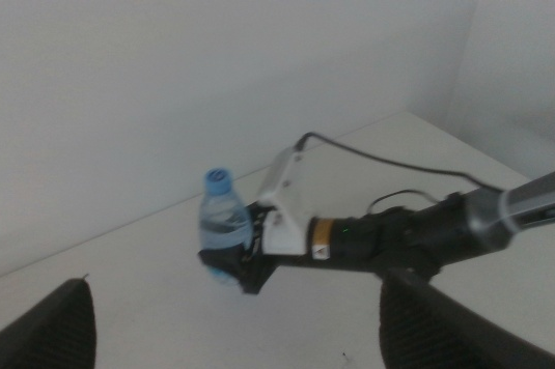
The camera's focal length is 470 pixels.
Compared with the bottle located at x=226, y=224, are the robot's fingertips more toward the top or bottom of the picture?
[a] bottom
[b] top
a
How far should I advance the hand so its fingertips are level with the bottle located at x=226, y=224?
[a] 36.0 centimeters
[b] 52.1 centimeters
a
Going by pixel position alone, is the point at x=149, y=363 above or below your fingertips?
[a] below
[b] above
a
